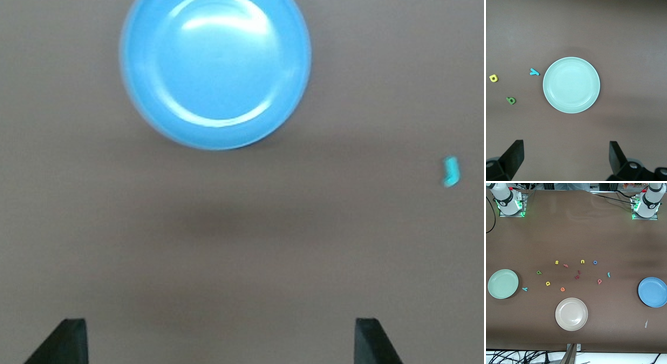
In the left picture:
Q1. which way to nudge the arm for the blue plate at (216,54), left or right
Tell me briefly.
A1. To reach the blue plate at (216,54), the hand has to go left.

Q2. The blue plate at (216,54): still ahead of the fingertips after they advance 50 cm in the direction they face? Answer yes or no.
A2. no

